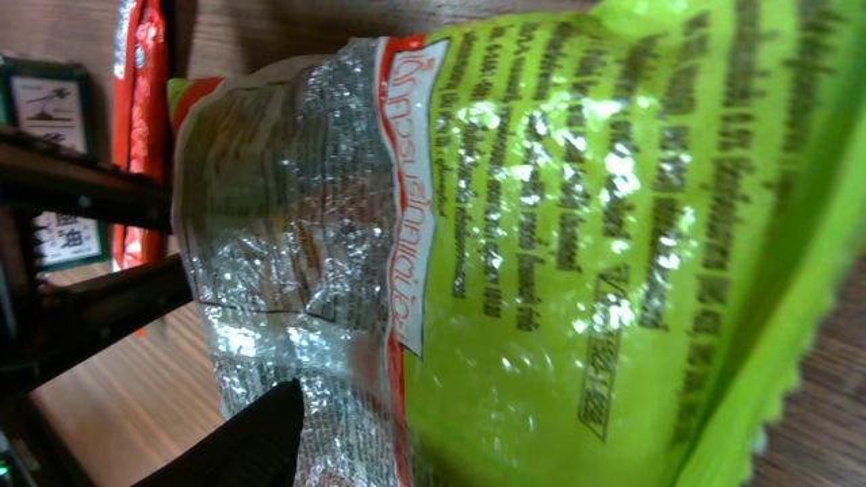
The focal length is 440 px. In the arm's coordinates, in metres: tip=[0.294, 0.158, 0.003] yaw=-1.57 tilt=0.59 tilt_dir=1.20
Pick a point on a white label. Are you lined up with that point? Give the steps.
White label: at (416, 65)
Spot straight below the gripper: (427, 403)
Offset right in the picture ≈ -0.001 m
Offset up in the picture ≈ 0.069 m
Picture right, in the arm's axes = (cos(yaw), sin(yaw)) = (cos(-1.57), sin(-1.57)) = (0.001, -1.000)
Picture up, in the arm's axes = (-sin(yaw), cos(yaw)) = (1.000, 0.001)
Move = offset right × picture right + offset up × picture up = -0.001 × (0.001, -1.000) + 0.069 × (1.000, 0.001) = (0.069, 0.001) m
Target = tip + move = (0.294, 0.158) + (0.069, 0.001) = (0.363, 0.159) m
Length of the move = √(0.069² + 0.001²) = 0.069 m
Lined up (within 0.02 m)? 0.069 ≥ 0.02, so no
